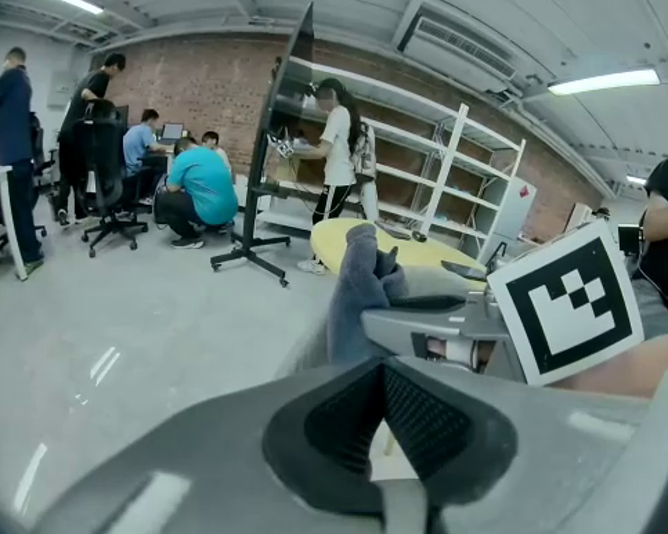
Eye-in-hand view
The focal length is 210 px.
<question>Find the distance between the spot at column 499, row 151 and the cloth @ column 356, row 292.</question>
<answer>3.460 m</answer>
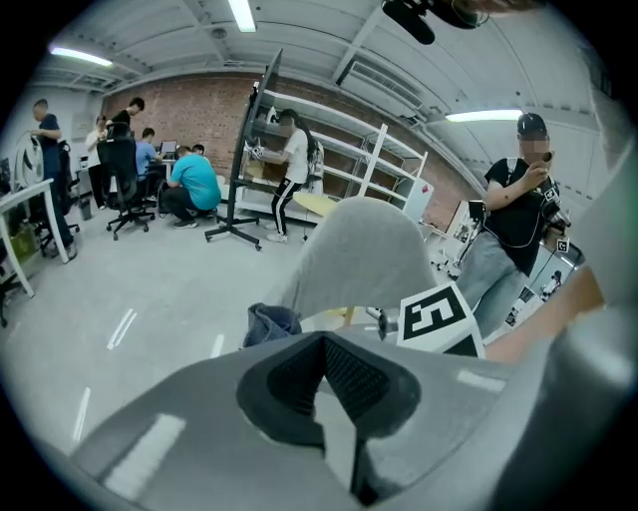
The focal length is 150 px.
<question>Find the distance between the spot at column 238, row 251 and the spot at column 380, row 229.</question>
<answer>1.365 m</answer>
